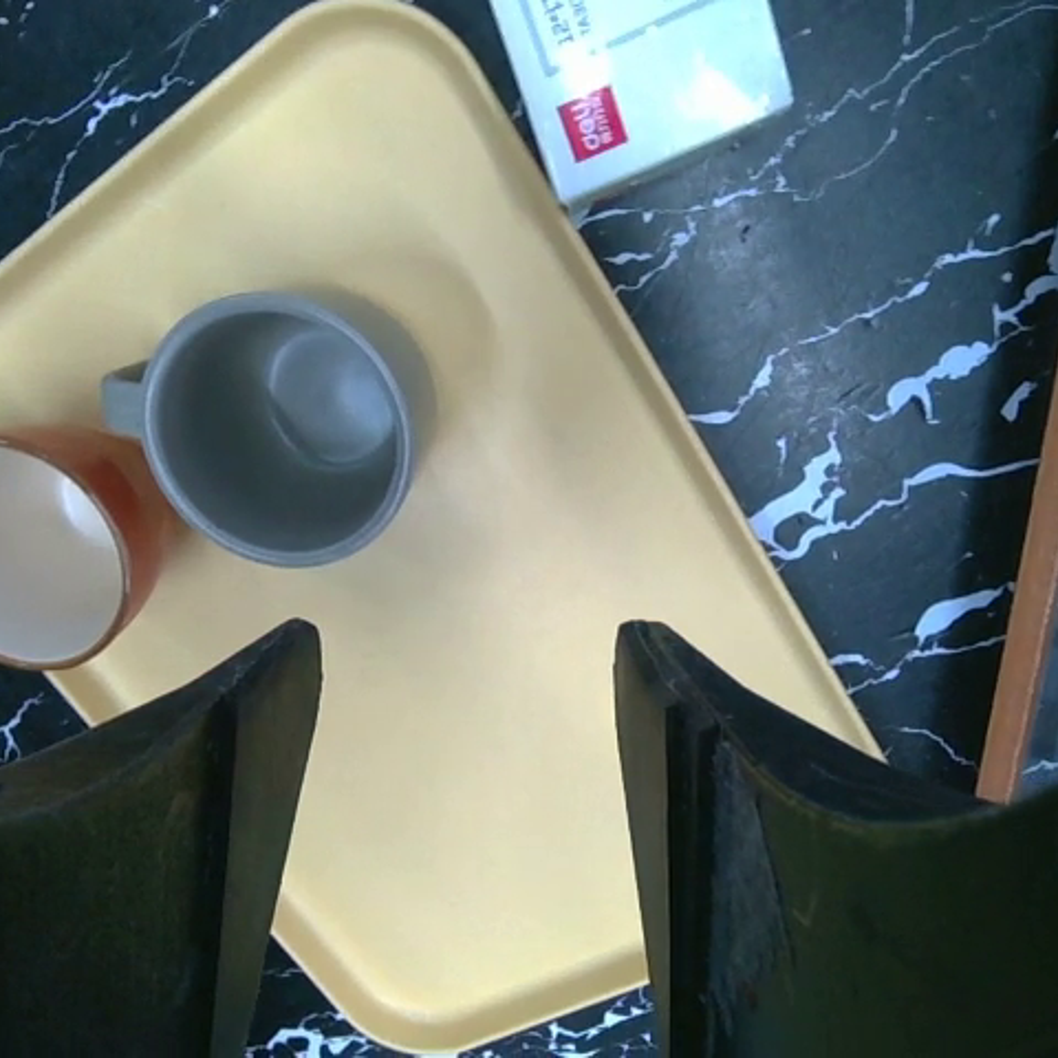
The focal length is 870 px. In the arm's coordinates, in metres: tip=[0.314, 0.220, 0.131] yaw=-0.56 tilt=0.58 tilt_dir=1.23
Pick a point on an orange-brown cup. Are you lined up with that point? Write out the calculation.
Orange-brown cup: pixel (29, 530)
Where the gripper would land: (528, 478)
Offset right in the image ≈ -0.124 m
Offset up in the image ≈ -0.007 m
Image right, in the arm's axes = (cos(yaw), sin(yaw)) = (cos(-0.56), sin(-0.56)) = (0.847, -0.531)
Image up, in the arm's axes = (-sin(yaw), cos(yaw)) = (0.531, 0.847)
Move = offset right × image right + offset up × image up = -0.124 × (0.847, -0.531) + (-0.007) × (0.531, 0.847) = (-0.109, 0.060) m
Target = tip + move = (0.314, 0.220) + (-0.109, 0.060) = (0.205, 0.280) m
Length of the move = √((-0.109)² + 0.060²) = 0.124 m
Lined up (within 0.02 m)? 0.124 ≥ 0.02, so no
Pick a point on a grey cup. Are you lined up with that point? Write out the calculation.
Grey cup: pixel (278, 408)
Where the gripper would land: (528, 478)
Offset right in the image ≈ -0.071 m
Offset up in the image ≈ 0.019 m
Image right, in the arm's axes = (cos(yaw), sin(yaw)) = (cos(-0.56), sin(-0.56)) = (0.847, -0.531)
Image up, in the arm's axes = (-sin(yaw), cos(yaw)) = (0.531, 0.847)
Move = offset right × image right + offset up × image up = -0.071 × (0.847, -0.531) + 0.019 × (0.531, 0.847) = (-0.050, 0.054) m
Target = tip + move = (0.314, 0.220) + (-0.050, 0.054) = (0.264, 0.274) m
Length of the move = √((-0.050)² + 0.054²) = 0.074 m
Lined up (within 0.02 m)? 0.074 ≥ 0.02, so no
